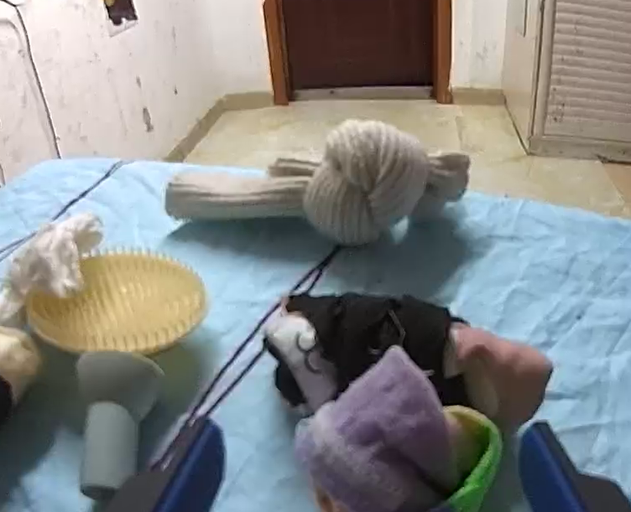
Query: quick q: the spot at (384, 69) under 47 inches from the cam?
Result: no
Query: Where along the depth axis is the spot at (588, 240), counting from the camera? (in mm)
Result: 232 millimeters from the camera.
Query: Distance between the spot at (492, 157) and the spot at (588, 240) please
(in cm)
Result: About 184.2 centimeters.
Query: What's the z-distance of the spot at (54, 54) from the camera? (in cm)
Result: Estimated at 130.6 centimeters.
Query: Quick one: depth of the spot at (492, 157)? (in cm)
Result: About 194.3 centimeters from the camera.
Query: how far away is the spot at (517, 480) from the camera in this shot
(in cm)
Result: That's 14.3 centimeters.
